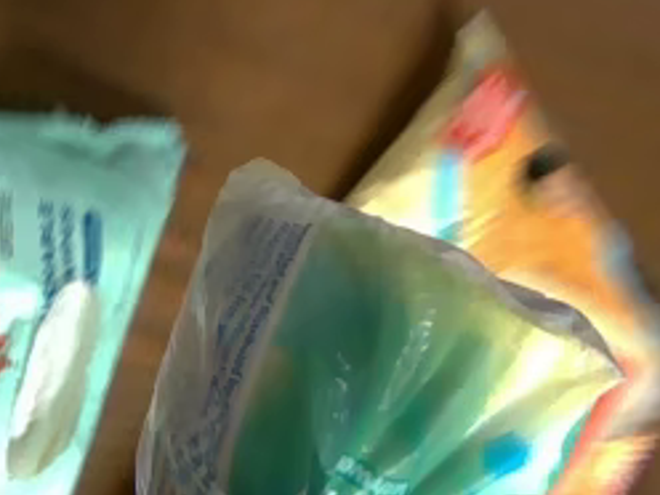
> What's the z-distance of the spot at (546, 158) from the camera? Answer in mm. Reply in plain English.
The z-distance from the camera to the spot at (546, 158) is 263 mm.
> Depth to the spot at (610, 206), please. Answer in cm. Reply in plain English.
The camera is separated from the spot at (610, 206) by 38 cm.
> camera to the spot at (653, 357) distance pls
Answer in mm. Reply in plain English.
The spot at (653, 357) appears at a camera distance of 259 mm.
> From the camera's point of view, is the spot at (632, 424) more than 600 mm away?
no
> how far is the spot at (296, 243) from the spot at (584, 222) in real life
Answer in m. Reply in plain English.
Straight-line distance, the spot at (584, 222) to the spot at (296, 243): 0.20 m.
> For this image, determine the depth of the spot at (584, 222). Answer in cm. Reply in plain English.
The spot at (584, 222) lies at roughly 26 cm from the camera.
